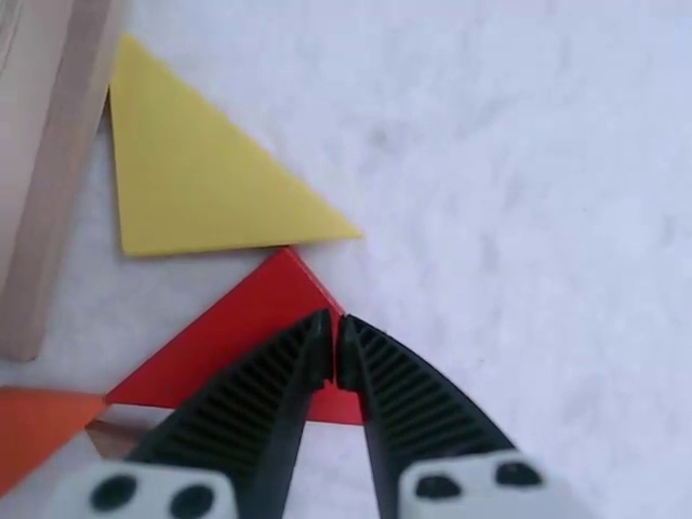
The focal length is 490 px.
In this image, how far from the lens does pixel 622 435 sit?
0.483 feet

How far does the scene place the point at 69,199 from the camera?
0.142 metres

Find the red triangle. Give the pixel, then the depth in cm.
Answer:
(233,346), 14.3 cm

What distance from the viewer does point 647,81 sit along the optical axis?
147 millimetres

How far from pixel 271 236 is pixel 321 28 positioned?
64mm

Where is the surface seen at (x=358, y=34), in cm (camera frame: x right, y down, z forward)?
(0.0, -6.8, 14.7)

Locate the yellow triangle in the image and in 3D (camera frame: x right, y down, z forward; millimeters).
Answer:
[200, 178], at (-45, -23, 141)

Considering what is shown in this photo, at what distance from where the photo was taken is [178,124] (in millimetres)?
141

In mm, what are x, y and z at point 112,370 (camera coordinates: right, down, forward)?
(-73, 33, 148)

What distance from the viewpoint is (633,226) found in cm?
14.7

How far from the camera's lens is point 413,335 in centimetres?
14.7

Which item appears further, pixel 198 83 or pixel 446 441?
pixel 198 83

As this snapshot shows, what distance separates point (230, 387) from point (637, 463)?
0.125 metres

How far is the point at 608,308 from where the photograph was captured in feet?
0.483

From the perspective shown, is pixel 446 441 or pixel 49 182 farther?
pixel 49 182

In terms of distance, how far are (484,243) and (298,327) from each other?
0.062m

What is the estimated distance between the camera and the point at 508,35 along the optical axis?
0.147 meters

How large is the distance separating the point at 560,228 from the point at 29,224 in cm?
15.7
